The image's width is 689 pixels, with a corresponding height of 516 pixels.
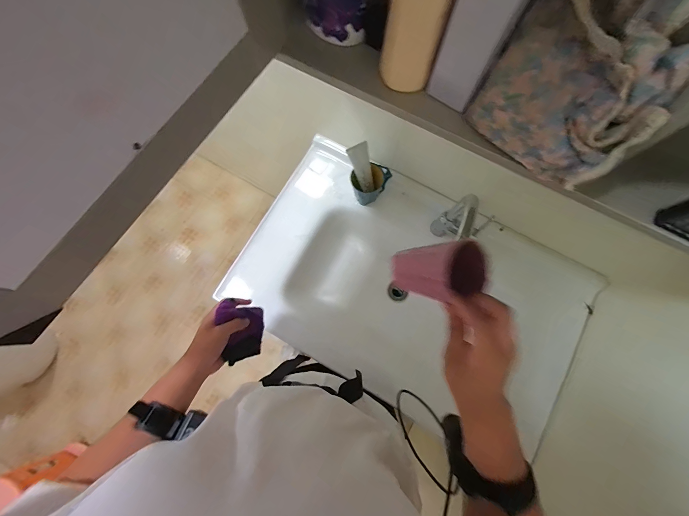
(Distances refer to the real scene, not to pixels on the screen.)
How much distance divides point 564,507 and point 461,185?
0.696 meters

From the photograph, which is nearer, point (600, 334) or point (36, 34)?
point (36, 34)

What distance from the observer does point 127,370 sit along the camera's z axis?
59.69 inches

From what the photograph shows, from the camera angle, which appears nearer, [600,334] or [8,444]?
[600,334]

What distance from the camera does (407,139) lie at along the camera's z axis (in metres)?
0.731

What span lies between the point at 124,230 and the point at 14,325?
130 mm

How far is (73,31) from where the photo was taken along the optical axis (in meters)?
0.188

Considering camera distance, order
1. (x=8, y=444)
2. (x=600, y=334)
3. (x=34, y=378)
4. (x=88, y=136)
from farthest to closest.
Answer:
(x=34, y=378)
(x=8, y=444)
(x=600, y=334)
(x=88, y=136)

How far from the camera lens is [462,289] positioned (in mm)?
320

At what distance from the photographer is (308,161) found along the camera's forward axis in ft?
2.611

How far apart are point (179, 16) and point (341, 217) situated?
56.8cm

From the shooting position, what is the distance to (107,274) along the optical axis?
1520 millimetres

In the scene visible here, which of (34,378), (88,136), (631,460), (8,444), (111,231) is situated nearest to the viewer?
(88,136)

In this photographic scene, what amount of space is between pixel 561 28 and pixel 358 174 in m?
0.451

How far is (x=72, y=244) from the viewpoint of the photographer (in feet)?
0.973

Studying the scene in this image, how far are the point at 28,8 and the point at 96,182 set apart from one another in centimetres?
16.8

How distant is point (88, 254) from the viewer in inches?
12.48

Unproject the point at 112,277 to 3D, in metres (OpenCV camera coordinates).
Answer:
(-1.197, 0.102, 1.529)

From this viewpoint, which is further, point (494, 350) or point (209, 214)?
point (209, 214)

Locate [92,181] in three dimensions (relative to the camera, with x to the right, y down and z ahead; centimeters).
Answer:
(-24.2, -7.4, 28.5)

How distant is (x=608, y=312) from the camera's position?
668 mm

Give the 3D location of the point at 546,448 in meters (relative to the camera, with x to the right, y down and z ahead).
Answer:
(0.437, 0.412, 0.641)

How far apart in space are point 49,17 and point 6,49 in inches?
1.28
